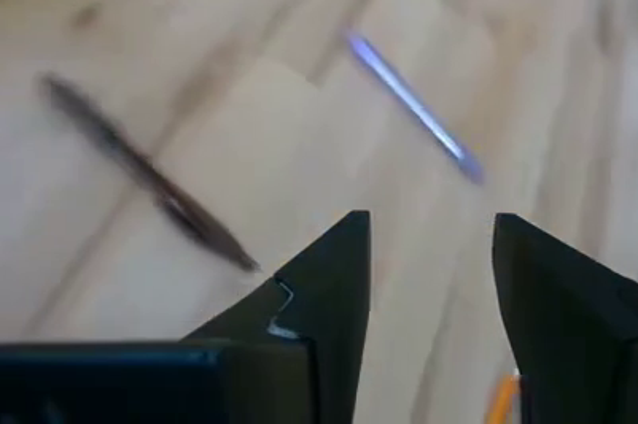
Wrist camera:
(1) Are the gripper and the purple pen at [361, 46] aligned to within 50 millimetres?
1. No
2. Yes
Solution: 2
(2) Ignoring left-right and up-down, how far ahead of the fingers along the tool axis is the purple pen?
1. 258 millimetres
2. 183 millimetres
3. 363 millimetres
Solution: 1
